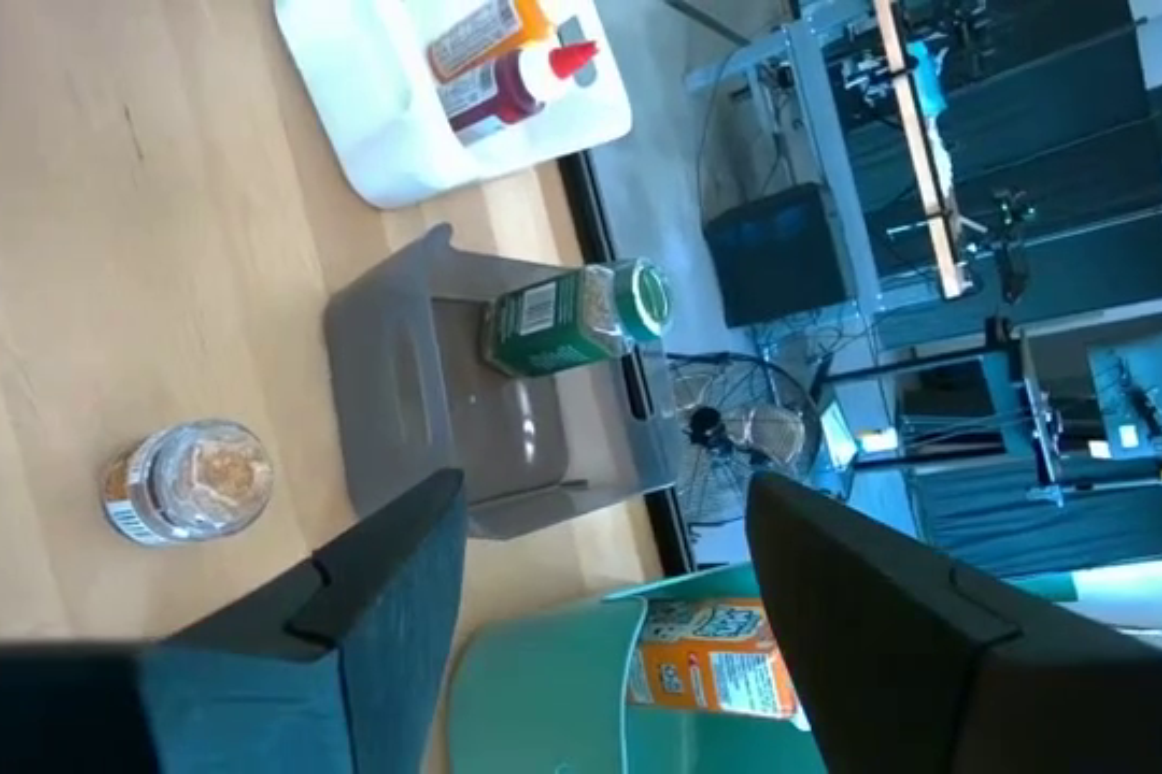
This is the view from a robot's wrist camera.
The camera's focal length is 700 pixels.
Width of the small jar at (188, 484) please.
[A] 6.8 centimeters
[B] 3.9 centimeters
[B]
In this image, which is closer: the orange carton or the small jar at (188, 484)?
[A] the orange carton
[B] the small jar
[B]
